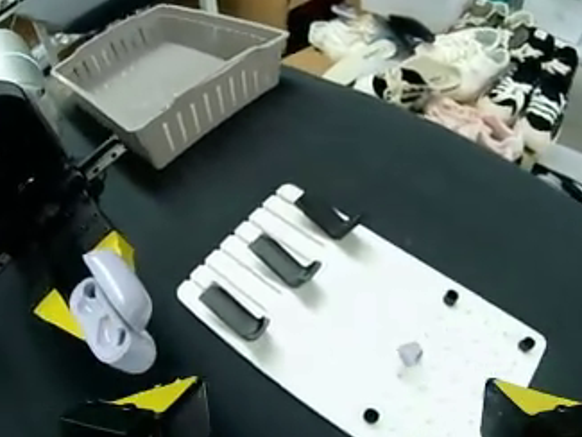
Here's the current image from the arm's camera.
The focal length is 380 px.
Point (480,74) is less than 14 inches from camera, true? no
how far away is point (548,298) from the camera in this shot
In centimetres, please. Roughly 29.0 centimetres from the viewpoint.
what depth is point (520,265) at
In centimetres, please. Maybe 31.5 centimetres.
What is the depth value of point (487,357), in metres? Looks like 0.262 metres.
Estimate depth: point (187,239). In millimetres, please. 374 millimetres.
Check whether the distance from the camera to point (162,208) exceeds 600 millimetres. no
